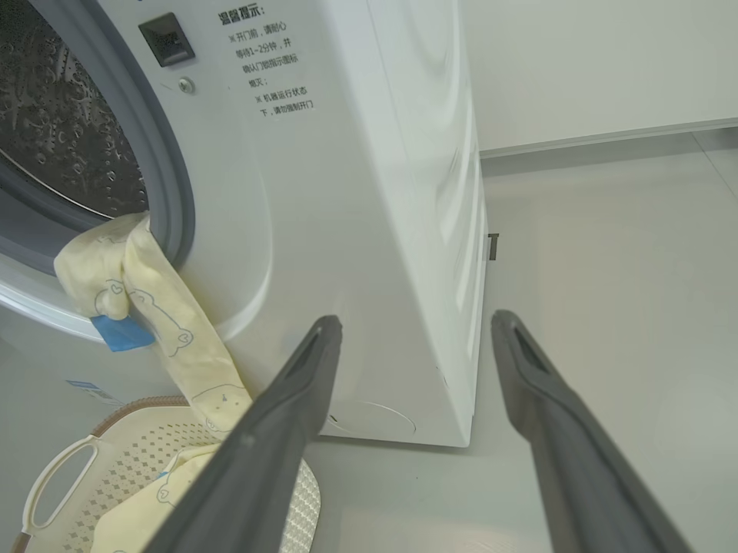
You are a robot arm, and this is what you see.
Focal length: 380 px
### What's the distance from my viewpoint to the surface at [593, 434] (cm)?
6.2 cm.

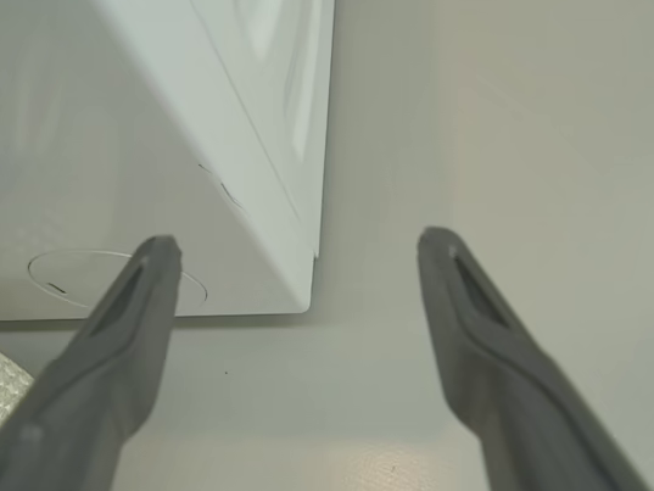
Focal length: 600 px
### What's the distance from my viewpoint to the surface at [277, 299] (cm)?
38.1 cm.

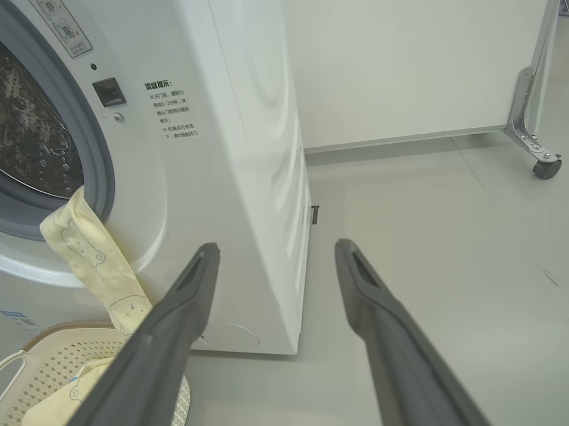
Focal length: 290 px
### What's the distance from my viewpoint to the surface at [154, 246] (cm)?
35.0 cm.

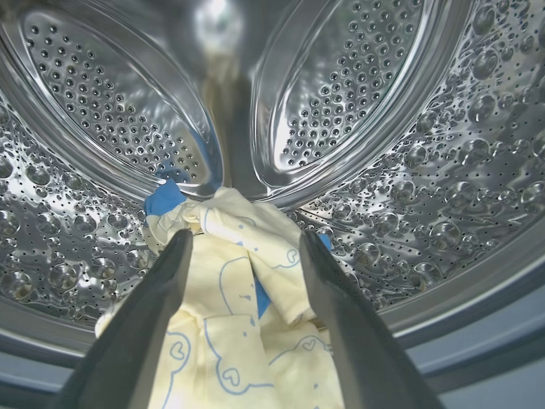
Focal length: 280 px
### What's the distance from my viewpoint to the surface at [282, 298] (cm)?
17.7 cm.

